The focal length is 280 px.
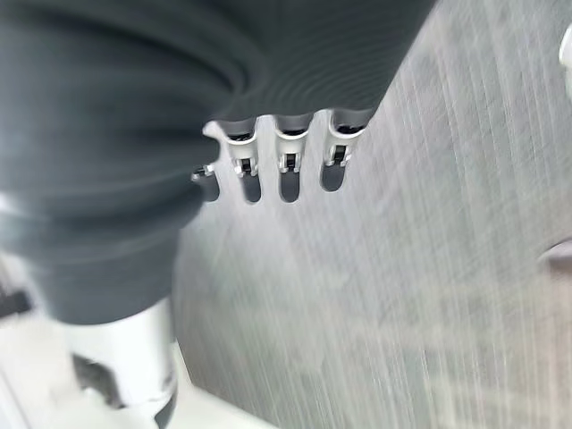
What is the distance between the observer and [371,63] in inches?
3.02

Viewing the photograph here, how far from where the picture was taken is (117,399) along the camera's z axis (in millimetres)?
62

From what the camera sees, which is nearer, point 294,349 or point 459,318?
point 459,318

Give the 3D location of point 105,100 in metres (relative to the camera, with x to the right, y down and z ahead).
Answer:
(-0.025, -0.020, 0.043)

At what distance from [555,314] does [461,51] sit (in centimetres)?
54.3

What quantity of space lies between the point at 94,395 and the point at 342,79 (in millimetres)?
100

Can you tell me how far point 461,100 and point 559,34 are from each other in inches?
6.47

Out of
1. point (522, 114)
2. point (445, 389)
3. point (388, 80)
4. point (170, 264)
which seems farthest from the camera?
point (445, 389)

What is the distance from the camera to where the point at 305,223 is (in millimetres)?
918

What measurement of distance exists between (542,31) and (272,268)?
0.924m

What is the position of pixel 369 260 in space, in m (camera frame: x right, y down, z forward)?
(0.275, 0.091, 0.793)

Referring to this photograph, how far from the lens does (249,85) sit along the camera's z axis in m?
0.069

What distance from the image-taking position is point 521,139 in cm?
51.5

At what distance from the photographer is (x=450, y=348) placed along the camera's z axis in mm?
703

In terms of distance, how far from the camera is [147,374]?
64 mm

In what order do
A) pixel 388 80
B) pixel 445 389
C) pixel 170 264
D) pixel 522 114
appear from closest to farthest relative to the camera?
pixel 170 264
pixel 388 80
pixel 522 114
pixel 445 389

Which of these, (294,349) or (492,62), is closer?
(492,62)

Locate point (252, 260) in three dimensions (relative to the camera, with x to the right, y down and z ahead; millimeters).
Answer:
(-81, 135, 1174)

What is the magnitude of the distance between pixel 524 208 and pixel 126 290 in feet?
2.301

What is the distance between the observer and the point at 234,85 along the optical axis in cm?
6.4

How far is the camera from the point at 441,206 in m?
0.630

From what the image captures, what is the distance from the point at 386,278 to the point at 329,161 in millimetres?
676

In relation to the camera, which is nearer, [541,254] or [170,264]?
[170,264]
